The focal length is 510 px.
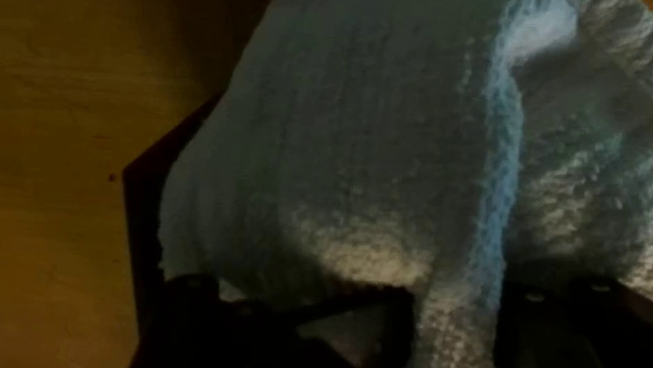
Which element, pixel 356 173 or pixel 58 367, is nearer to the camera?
pixel 356 173

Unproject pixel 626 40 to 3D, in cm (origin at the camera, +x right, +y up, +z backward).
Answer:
(7.6, 3.7, -13.6)

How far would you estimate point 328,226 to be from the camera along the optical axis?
12.0cm

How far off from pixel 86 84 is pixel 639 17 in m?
0.245

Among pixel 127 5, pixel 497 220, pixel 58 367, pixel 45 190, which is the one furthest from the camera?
pixel 58 367

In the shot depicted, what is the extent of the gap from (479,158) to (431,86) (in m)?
0.021

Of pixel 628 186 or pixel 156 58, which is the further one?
pixel 156 58

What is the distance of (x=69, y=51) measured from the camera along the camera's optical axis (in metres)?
0.260

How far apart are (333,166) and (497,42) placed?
47mm

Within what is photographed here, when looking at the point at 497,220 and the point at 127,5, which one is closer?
the point at 497,220

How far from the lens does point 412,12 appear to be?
5.09 inches

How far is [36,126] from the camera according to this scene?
0.277m

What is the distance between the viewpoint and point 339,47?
5.22 inches

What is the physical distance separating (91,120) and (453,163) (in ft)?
0.739

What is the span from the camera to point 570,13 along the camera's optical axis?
0.133 meters

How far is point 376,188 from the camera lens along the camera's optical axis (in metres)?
0.119

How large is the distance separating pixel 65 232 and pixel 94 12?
13.3 cm

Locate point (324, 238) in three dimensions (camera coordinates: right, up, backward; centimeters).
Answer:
(-0.1, -1.3, -12.1)

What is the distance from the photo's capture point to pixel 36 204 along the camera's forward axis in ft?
0.973

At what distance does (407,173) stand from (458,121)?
1.6 centimetres

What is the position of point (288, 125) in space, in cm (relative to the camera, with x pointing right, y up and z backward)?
(-1.0, 1.5, -12.9)

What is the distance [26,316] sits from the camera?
33.0 centimetres

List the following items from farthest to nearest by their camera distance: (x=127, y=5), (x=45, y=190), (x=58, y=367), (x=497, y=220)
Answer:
(x=58, y=367) > (x=45, y=190) > (x=127, y=5) > (x=497, y=220)
